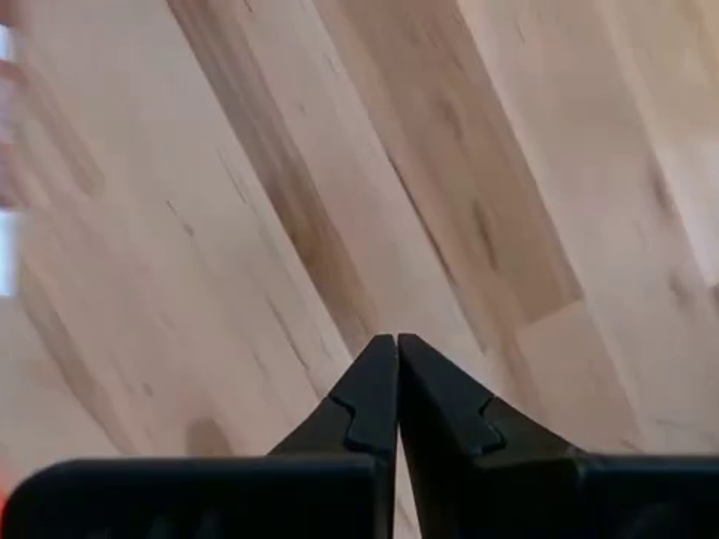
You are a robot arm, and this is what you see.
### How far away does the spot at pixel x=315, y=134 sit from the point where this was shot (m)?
around 0.167 meters

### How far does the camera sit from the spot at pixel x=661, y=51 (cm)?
around 16.9 centimeters

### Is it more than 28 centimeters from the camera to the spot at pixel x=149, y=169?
no

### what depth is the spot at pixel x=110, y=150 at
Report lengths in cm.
around 16.4 centimeters

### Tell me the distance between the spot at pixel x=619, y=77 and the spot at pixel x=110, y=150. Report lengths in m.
around 0.178 meters

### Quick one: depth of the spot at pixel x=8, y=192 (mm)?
around 164 millimeters

